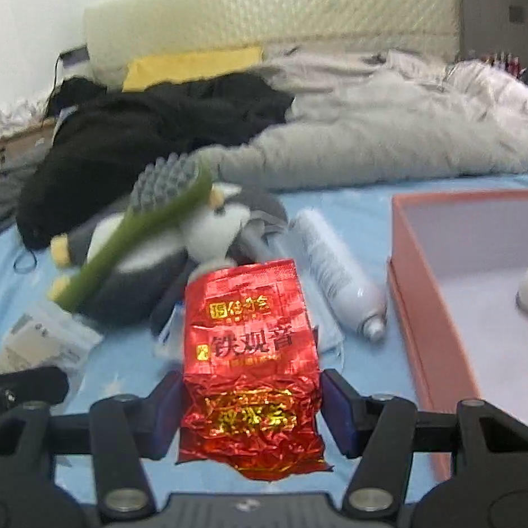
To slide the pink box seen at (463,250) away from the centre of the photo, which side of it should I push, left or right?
left
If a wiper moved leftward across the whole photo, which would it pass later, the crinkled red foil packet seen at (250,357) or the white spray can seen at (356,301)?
the crinkled red foil packet
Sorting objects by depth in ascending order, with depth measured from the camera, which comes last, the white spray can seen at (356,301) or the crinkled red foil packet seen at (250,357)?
the white spray can
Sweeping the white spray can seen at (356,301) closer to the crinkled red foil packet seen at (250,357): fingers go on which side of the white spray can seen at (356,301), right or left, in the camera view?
right
